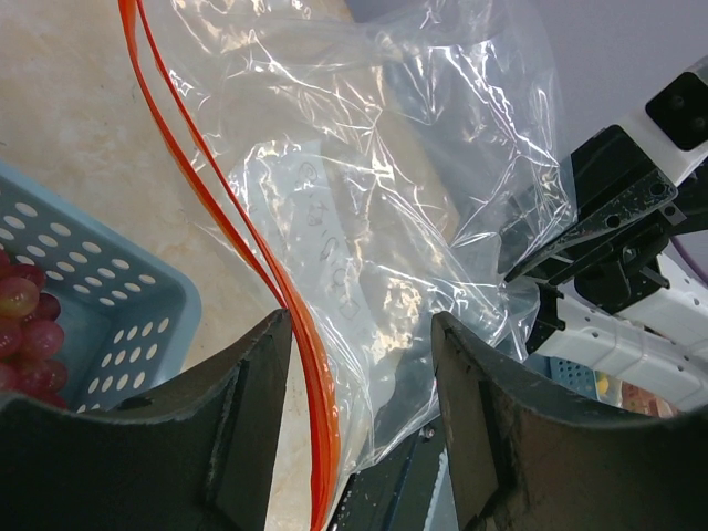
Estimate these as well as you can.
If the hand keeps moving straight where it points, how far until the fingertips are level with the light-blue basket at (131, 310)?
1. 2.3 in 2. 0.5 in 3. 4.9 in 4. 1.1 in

1

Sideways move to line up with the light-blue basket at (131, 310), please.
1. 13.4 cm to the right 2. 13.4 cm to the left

2

